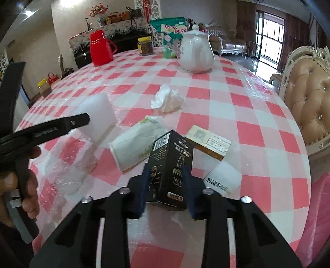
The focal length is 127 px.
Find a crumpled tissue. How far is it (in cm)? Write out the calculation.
Position in the image: (167, 99)
Edge pixels: (161, 112), (173, 90)
Apparent span = √((173 − 161)² + (112 − 90)²) = 25 px
Physical span ≈ 4.6 cm
Distance = focal length × physical span / apparent span = 127 × 4.6 / 25 = 23.4 cm
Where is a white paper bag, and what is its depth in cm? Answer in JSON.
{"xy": [136, 146], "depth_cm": 16.0}
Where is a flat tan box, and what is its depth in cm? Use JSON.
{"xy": [208, 144], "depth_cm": 17.4}
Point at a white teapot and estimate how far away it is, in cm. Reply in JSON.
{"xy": [195, 53], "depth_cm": 31.5}
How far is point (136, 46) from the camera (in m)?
2.011
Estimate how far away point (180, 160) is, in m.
0.130
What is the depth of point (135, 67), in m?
0.475
